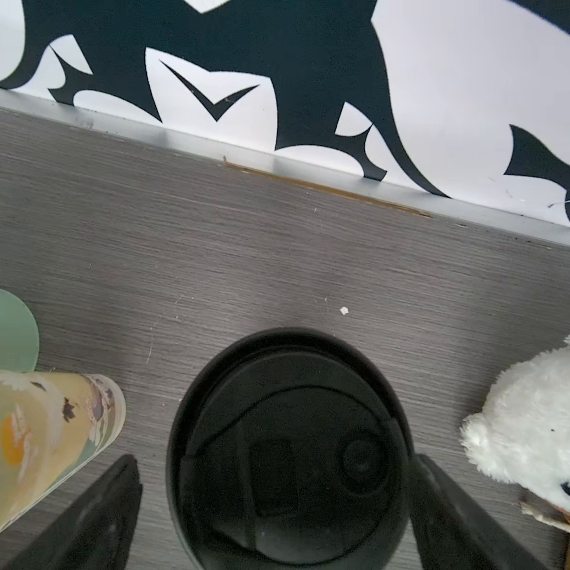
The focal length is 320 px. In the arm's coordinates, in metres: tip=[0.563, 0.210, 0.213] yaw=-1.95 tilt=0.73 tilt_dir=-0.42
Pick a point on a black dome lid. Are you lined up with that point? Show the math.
Black dome lid: pixel (288, 450)
Going straight down, the gripper lands at: (281, 469)
Gap right in the picture ≈ 0.002 m
Gap up in the picture ≈ 0.005 m
Picture right, in the arm's axes = (cos(yaw), sin(yaw)) = (cos(-1.95), sin(-1.95)) = (-0.370, -0.929)
Picture up, in the arm's axes = (-sin(yaw), cos(yaw)) = (0.929, -0.370)
Move = gap right × picture right + gap up × picture up = 0.002 × (-0.370, -0.929) + 0.005 × (0.929, -0.370) = (0.004, -0.004) m
Target = tip + move = (0.563, 0.210) + (0.004, -0.004) = (0.567, 0.206) m
Length of the move = √(0.004² + (-0.004)²) = 0.006 m
Lined up (within 0.02 m)? 0.006 < 0.02, so yes
